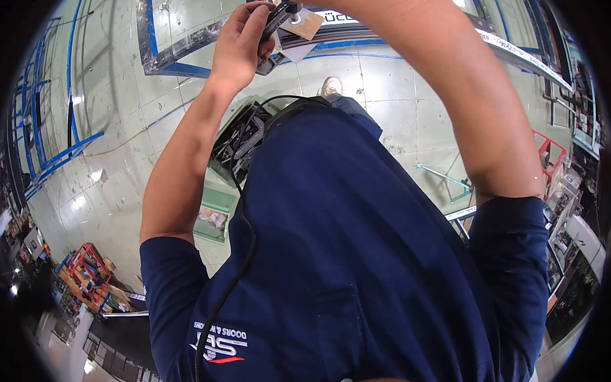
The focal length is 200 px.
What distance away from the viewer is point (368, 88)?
1.186 metres

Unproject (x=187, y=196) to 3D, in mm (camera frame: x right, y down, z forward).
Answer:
(-163, 7, 247)

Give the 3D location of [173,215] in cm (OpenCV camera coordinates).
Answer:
(-17.9, 3.2, 22.9)

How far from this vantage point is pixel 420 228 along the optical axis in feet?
0.485

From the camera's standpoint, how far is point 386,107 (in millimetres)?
1254

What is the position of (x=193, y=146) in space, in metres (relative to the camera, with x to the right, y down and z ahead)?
(-0.145, -0.058, 0.227)

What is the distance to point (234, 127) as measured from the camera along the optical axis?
3.586ft

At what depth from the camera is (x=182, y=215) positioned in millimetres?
246

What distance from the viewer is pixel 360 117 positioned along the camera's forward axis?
48.8cm

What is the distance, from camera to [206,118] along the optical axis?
0.737 feet

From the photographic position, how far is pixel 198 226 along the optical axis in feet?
4.735

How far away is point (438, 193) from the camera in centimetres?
158.3
